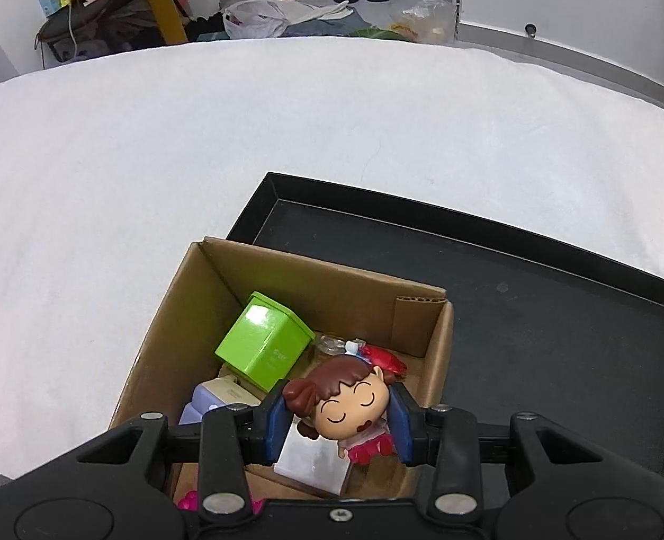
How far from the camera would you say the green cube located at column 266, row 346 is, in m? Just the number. 0.239
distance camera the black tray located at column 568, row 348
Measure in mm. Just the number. 269
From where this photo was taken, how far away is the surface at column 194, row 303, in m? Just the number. 0.236
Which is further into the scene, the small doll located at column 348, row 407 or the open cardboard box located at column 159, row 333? open cardboard box
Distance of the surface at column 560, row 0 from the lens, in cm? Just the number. 95.6
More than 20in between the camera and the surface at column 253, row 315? no
